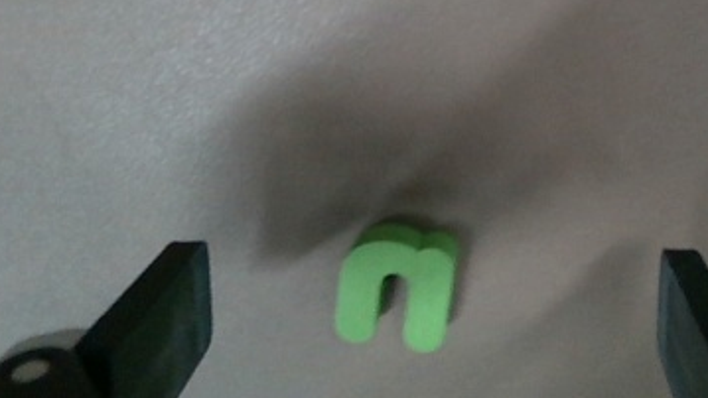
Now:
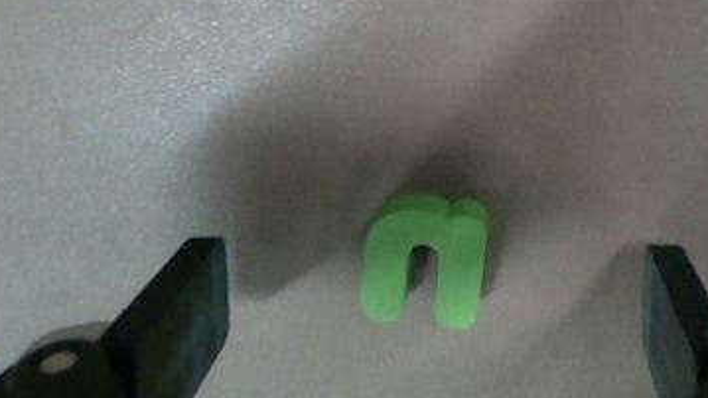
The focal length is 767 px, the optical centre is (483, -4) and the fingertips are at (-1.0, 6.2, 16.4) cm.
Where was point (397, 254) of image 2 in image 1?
[369, 281]
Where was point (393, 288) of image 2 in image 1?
[365, 312]
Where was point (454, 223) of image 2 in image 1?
[424, 255]
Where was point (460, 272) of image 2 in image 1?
[428, 300]
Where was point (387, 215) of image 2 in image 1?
[363, 244]
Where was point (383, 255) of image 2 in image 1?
[356, 281]
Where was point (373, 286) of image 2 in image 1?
[346, 309]
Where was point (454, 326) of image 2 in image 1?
[421, 348]
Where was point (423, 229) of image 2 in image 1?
[394, 259]
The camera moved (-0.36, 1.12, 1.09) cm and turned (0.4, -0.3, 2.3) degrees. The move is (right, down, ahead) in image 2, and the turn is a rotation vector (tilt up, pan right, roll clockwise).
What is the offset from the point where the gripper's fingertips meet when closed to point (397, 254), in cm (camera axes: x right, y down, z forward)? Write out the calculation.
Match in image 1: (369, 281)
Lens distortion: small
With the camera's turn undone = (369, 281) rotated by (-0.4, 0.3, -2.3) degrees = (384, 291)
Parallax in y = 291 − 254 = 37 px
Pixels from centre = 291 − (-4) = 295 px
Depth = (focal length × move down − pixels from centre × move ahead) / parallax = (767 × 1.12 − 295 × 1.09) / 37 = (859.04 − 321.55) / 37 = 537.49 / 37 = 14.5 cm
Right of the camera = (x − centre x) × depth / focal length = (397 − 483) × 14.5 / 767 = -1.6 cm
Down from the camera = (y − centre y) × depth / focal length = (254 − (-4)) × 14.5 / 767 = 4.9 cm
Offset = (right, down, depth) − fingertips = (-1.6, 4.9, 14.5) − (-1.0, 6.2, 16.4) = (-0.6, -1.3, -1.9) cm
Would the fingertips close on that exact spot? maybe
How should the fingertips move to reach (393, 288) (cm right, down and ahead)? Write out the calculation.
Match in image 1: (365, 312)
Lens distortion: small
With the camera's turn undone = (365, 312) rotated by (-0.4, 0.3, -2.3) degrees = (382, 322)
Parallax in y = 322 − 288 = 34 px
Pixels from centre = 322 − (-4) = 326 px
Depth = (focal length × move down − pixels from centre × move ahead) / parallax = (767 × 1.12 − 326 × 1.09) / 34 = (859.04 − 355.34) / 34 = 503.7 / 34 = 14.8 cm
Right of the camera = (x − centre x) × depth / focal length = (393 − 483) × 14.8 / 767 = -1.7 cm
Down from the camera = (y − centre y) × depth / focal length = (288 − (-4)) × 14.8 / 767 = 5.6 cm
Offset = (right, down, depth) − fingertips = (-1.7, 5.6, 14.8) − (-1.0, 6.2, 16.4) = (-0.7, -0.6, -1.6) cm
Would the fingertips close on that exact spot? yes
